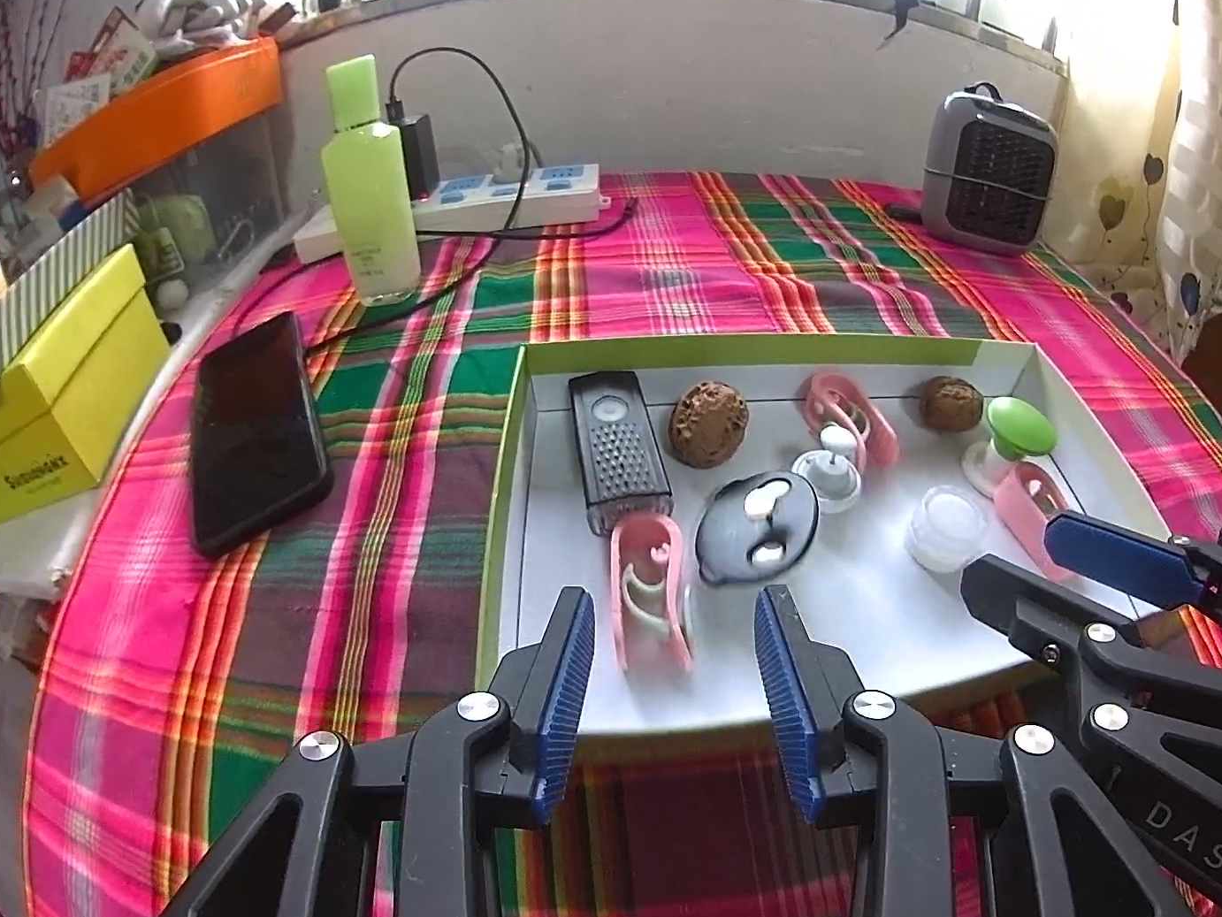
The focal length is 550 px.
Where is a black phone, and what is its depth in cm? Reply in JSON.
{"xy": [263, 466], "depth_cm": 18.8}
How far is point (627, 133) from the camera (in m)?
0.49
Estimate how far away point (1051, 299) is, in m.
0.34
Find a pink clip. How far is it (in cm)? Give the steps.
Position in the image: (832, 399)
Edge pixels: (805, 383), (895, 463)
Size in pixels = sqrt((895 - 805)^2 + (463 - 383)^2) = 120 px
True size: about 4.8 cm
Distance from the camera = focal length * true size / size in pixels = 550 * 4.8 / 120 = 22.0 cm
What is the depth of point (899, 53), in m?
0.44
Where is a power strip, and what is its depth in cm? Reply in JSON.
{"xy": [562, 194], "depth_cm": 35.1}
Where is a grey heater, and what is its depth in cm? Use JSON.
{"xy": [989, 163], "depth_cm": 32.7}
